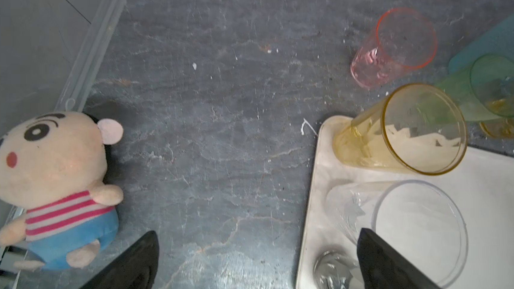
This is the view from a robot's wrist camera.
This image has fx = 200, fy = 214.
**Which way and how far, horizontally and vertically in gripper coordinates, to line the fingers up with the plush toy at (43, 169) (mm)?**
Left 230 mm, then down 42 mm

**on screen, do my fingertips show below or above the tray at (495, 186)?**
Below

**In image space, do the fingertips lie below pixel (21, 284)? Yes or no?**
No

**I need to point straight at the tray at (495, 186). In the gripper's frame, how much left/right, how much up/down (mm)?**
Right 383 mm, then down 134 mm

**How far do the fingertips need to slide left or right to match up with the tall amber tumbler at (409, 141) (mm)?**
Right 178 mm

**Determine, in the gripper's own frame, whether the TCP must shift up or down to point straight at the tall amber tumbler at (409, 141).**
Down

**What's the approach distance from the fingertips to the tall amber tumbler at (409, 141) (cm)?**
14.3 cm

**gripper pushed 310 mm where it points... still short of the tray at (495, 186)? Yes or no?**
No

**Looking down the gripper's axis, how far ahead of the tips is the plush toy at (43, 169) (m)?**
0.111 m

